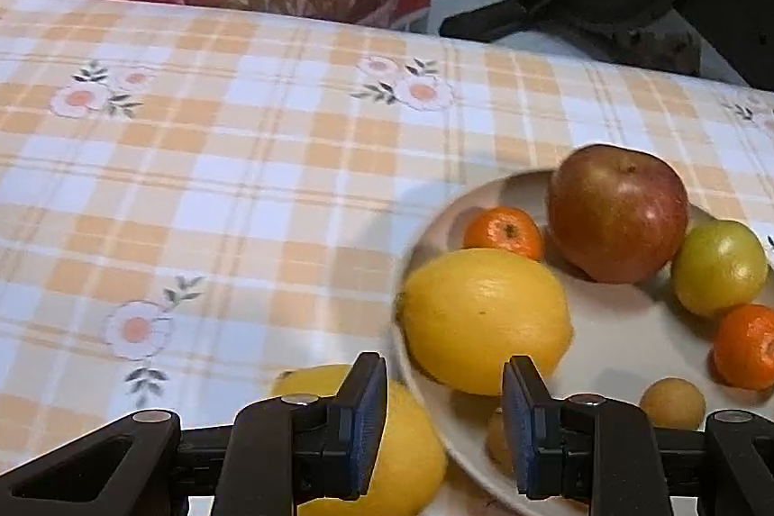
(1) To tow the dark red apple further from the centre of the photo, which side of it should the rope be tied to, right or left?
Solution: right
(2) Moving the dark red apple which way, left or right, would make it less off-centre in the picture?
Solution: left
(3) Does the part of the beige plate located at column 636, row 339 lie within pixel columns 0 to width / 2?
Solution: no
